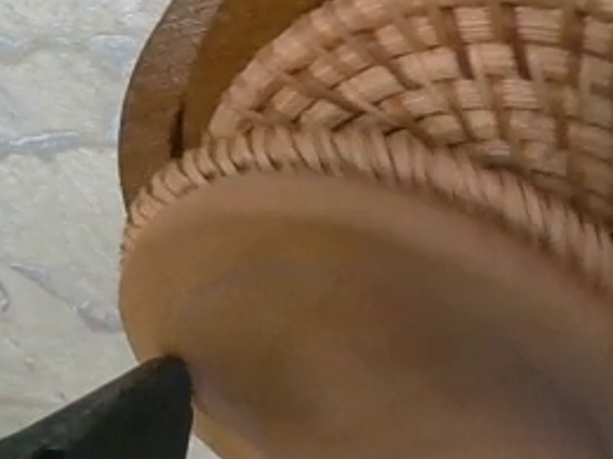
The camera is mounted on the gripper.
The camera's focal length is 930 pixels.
### Guess how far the spot at pixel (437, 321) is from the lens.
A: 4.8 inches
B: 9.4 inches
A

### Estimate the distance from the camera to the spot at pixel (373, 264).
A: 8.8 inches
B: 4.8 inches
B

### Measure the spot at pixel (102, 236) to the spot at pixel (229, 196), straight line.
A: 11.5 inches
B: 3.0 inches
C: 5.9 inches
D: 1.5 inches
B

### Of the spot at pixel (569, 373) and the spot at pixel (102, 236), is the latter farther from the camera?
A: No
B: Yes
B

### What depth does the camera see the spot at pixel (380, 281) at?
A: 10.5 inches
B: 22.8 inches
C: 4.8 inches
C

